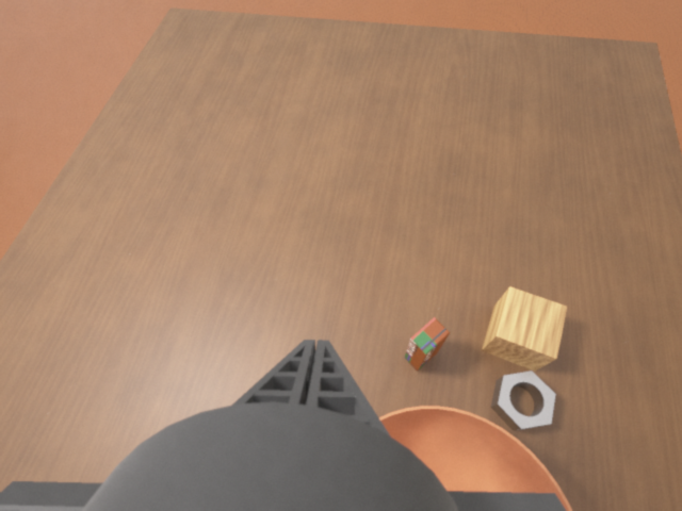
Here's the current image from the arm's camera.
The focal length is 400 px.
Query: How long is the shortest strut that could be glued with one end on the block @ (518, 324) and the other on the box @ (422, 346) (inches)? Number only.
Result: 1.5
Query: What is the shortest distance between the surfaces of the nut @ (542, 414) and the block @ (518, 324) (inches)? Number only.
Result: 0.3
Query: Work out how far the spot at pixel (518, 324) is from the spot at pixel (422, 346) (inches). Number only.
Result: 3.2
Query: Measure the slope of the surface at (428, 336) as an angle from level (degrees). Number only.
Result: 0
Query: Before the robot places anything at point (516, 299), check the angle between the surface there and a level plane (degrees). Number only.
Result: 0
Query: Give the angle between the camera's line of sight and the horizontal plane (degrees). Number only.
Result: 62
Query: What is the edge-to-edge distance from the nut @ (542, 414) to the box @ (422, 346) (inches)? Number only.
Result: 2.0
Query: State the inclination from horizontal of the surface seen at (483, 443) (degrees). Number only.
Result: 66
